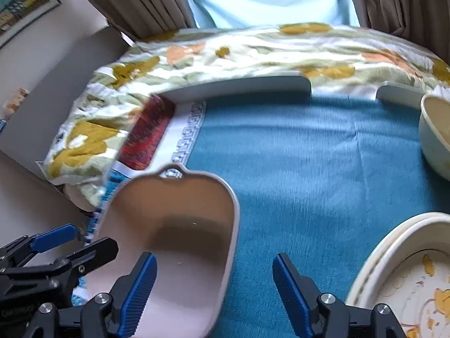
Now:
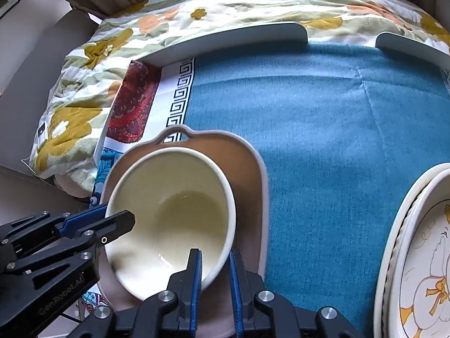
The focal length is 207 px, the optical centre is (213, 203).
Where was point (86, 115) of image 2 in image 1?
[103, 134]
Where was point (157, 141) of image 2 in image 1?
[156, 174]
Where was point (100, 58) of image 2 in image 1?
[125, 80]
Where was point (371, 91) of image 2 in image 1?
[364, 143]
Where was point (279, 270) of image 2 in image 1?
[248, 305]
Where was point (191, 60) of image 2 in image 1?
[203, 102]
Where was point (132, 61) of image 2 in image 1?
[151, 94]
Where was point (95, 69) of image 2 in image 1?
[119, 91]
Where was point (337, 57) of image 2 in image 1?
[336, 109]
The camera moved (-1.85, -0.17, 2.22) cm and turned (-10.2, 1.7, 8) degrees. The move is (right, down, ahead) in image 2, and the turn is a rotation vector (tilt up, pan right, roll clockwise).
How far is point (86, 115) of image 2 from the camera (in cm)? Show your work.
In image 1: (103, 134)
Lens distortion: too large to triangulate
Depth ≈ 56.9 cm
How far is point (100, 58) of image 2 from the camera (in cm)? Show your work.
In image 1: (125, 80)
Lens distortion: too large to triangulate
Depth ≈ 67.1 cm
